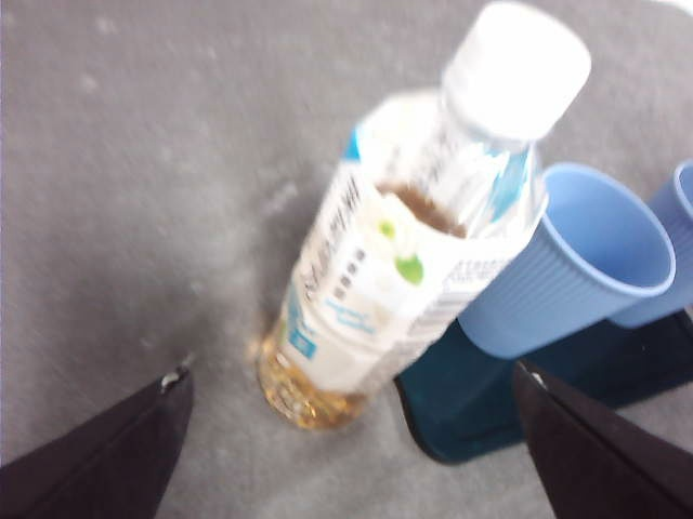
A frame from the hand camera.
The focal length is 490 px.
Question: Along the gripper's forward direction, how far do the fingertips have left to the bottle at pixel x=434, y=200? In millimeters, please.
Answer: 30 mm ahead.

Question: Along the gripper's forward direction, how far do the fingertips have left to the white cap at pixel x=518, y=69? In millimeters, please.
Answer: 13 mm ahead.

Question: what's the in-plane offset to the bottle at pixel x=434, y=200 from the tool tip's line
In millimeters, please.
Answer: 21 mm right and 39 mm up, then it's aligned.

Question: Figure out whether the white cap at pixel x=518, y=69 lies left or right of the hand.
Answer: I'm going with right.

Question: Compute the up-down displacement of the white cap at pixel x=518, y=69 from the gripper's pointing axis in the end effector's frame. In millimeters, please.
Answer: A correction of 72 mm up.

